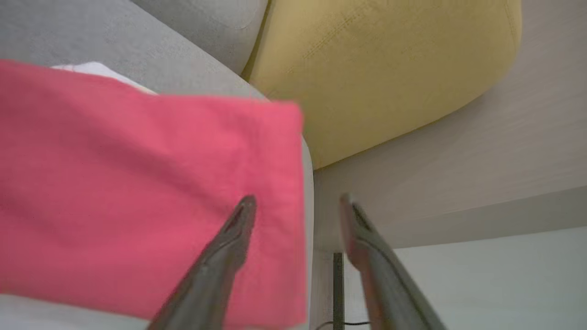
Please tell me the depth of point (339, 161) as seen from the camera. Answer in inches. 24.7 inches, roughly.
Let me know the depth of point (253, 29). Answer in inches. Close to 17.3 inches.
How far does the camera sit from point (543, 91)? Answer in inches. That's 13.8 inches.
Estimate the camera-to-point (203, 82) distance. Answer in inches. About 11.1 inches.
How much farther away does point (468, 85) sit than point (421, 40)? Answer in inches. Point (468, 85) is farther by 2.3 inches.
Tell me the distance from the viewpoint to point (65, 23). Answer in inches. The camera is 7.2 inches from point (65, 23).
